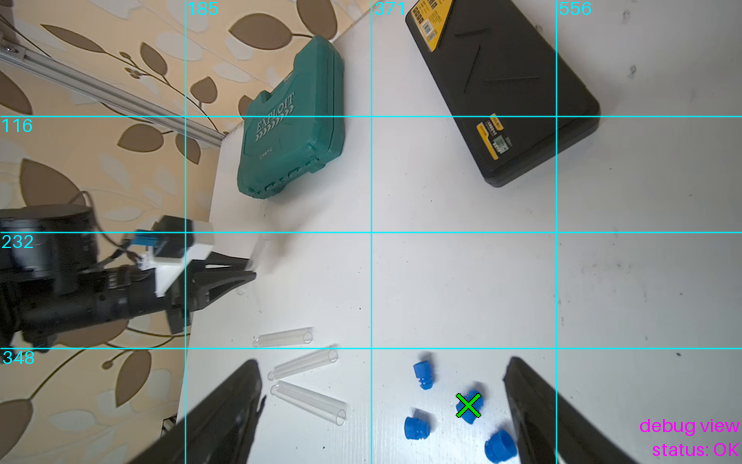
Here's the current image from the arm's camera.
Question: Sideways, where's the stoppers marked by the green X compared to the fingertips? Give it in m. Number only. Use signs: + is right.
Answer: 0.073

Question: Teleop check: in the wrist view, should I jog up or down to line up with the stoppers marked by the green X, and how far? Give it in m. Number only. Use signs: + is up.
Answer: -0.130

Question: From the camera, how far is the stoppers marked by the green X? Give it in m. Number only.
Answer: 0.213

